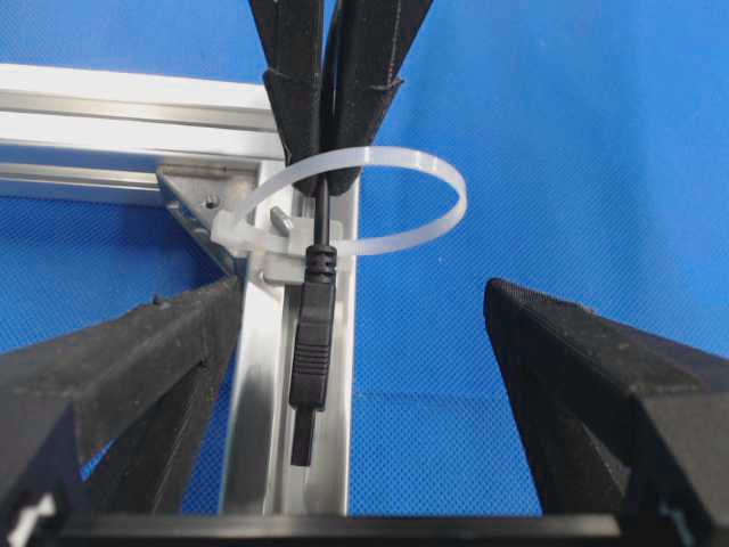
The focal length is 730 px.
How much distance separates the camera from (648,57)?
0.284 m

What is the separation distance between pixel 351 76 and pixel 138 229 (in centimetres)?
9.9

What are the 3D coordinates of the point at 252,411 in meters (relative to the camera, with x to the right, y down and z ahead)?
(-0.023, 0.033, 0.170)

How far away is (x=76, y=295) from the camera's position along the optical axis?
0.691 ft

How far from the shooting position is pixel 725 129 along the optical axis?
0.270 metres

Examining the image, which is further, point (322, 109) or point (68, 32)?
point (68, 32)

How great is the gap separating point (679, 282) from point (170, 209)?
0.164 meters

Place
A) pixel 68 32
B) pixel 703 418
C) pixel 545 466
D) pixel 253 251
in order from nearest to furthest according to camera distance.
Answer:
pixel 703 418
pixel 545 466
pixel 253 251
pixel 68 32

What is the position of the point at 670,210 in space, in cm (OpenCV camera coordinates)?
(11.0, -2.0, 24.9)

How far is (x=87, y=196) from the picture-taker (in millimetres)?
222

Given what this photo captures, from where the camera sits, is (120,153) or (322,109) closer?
(322,109)

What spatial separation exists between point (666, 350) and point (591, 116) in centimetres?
18.5

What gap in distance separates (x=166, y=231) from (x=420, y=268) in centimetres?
8.0

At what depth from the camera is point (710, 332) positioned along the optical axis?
8.94 inches

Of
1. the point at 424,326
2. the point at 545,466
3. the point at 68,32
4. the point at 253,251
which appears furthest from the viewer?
the point at 68,32

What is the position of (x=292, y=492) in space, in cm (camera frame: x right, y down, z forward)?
(-1.3, 5.1, 16.3)

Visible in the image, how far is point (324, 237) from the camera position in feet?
0.544

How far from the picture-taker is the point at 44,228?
8.67 inches

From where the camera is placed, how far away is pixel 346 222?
0.643 feet

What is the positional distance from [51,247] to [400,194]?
0.361 ft

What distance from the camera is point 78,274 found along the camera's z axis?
0.214 m
